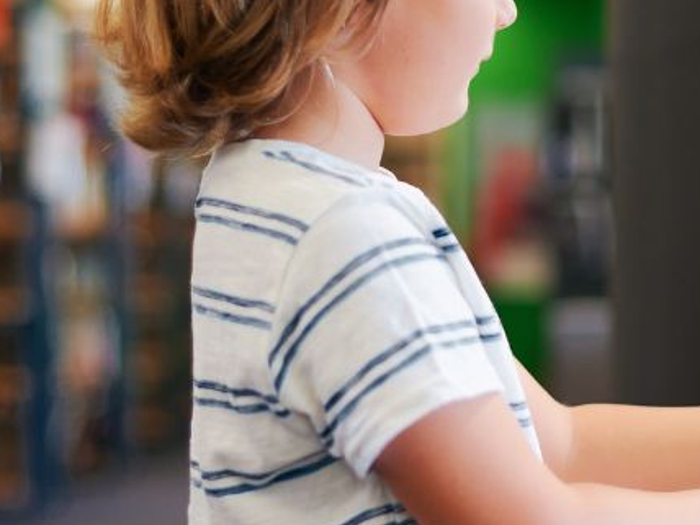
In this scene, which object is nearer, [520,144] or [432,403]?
[432,403]

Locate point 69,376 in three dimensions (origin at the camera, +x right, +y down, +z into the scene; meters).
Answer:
(-1.20, 0.50, 7.43)

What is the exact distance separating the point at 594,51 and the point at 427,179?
1.63 m

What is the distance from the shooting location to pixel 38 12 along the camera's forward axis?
271 inches

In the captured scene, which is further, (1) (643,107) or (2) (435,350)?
(1) (643,107)

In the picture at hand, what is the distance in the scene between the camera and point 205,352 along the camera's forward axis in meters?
0.91

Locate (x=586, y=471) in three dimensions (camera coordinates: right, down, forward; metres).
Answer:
(0.16, 0.15, 1.15)

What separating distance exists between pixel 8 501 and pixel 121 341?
1.21m

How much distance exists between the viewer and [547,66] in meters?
11.3

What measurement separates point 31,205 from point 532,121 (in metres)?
5.54

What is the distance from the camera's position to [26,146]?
657 centimetres

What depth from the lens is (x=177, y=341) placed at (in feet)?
27.8

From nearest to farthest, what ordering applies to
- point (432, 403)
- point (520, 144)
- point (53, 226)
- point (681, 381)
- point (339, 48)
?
1. point (432, 403)
2. point (339, 48)
3. point (681, 381)
4. point (53, 226)
5. point (520, 144)

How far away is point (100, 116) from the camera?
24.4 ft

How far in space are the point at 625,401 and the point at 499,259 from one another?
978cm

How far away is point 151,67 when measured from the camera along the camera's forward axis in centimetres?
98

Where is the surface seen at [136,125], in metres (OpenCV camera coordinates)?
(-0.13, -0.08, 1.01)

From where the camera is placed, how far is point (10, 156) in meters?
6.74

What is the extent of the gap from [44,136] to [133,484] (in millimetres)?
1597

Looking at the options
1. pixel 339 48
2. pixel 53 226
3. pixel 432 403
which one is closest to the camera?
pixel 432 403

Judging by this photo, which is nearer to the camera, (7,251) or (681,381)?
(681,381)

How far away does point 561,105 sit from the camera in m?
11.1

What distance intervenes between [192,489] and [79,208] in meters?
6.54
